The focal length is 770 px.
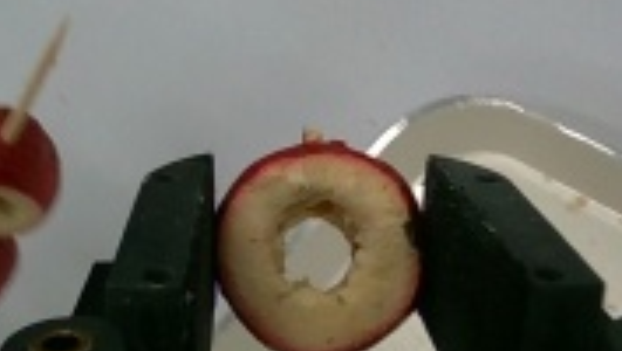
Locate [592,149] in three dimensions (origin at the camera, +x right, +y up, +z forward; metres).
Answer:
(0.070, 0.007, 0.196)

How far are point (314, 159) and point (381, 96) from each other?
0.170 metres

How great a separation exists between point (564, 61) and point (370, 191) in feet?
0.525

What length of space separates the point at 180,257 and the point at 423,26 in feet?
0.680

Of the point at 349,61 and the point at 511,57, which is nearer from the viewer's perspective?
the point at 511,57

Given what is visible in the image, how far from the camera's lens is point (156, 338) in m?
0.071

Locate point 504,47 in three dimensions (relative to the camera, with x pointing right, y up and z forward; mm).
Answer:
(61, 41, 247)

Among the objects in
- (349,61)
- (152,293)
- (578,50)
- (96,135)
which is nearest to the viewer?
(152,293)

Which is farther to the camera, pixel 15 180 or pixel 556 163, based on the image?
pixel 556 163

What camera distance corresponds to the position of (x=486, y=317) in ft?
0.265

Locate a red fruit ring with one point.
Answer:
[314, 250]

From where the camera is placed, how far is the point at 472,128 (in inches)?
8.77

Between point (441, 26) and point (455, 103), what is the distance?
0.177 feet

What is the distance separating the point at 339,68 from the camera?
276 millimetres

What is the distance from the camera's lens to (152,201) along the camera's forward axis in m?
0.092

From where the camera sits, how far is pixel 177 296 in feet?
0.233

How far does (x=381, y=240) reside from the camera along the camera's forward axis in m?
0.094

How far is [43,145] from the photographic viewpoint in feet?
0.562
